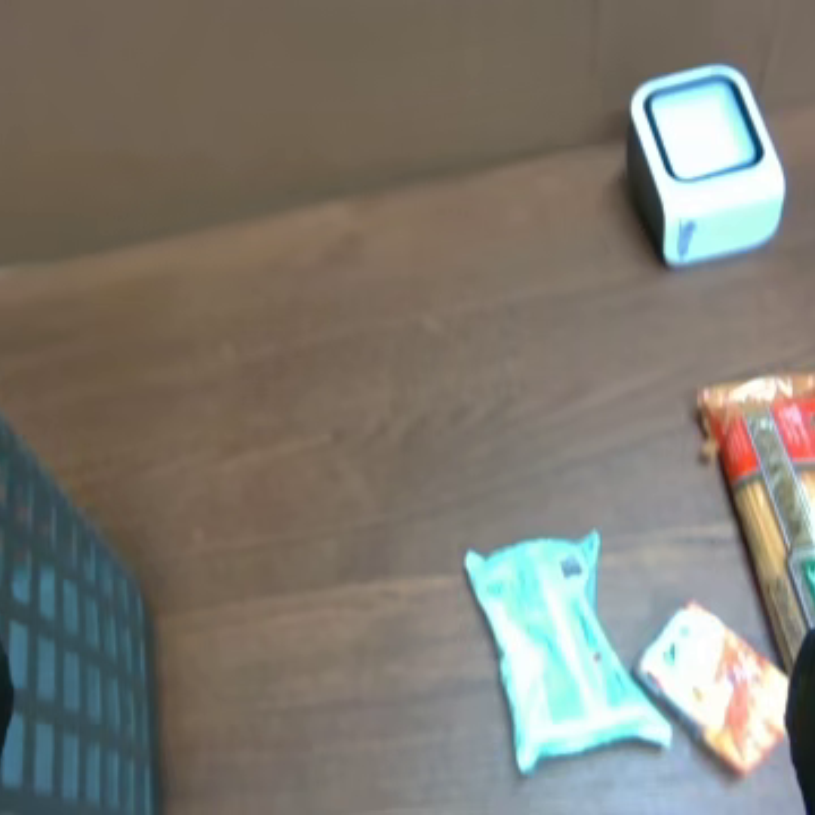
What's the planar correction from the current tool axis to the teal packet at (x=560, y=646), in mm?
It's 97 millimetres to the right and 231 millimetres down in the gripper's frame.
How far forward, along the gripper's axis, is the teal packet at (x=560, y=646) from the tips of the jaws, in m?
0.243 metres more.
